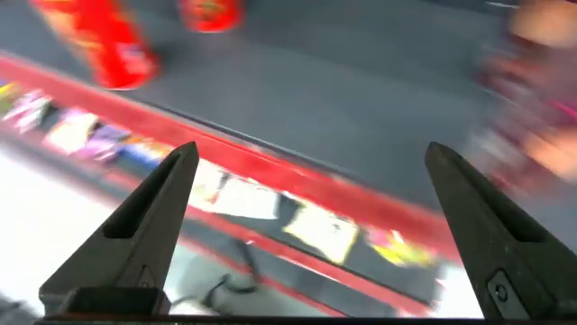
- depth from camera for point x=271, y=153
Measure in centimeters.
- 28.9 cm
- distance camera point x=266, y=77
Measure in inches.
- 13.6 in
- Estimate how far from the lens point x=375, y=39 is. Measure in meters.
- 0.371 m
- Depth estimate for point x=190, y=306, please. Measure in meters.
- 1.070 m
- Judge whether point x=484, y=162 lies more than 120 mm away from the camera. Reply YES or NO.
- YES
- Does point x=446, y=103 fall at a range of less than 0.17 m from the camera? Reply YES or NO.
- NO
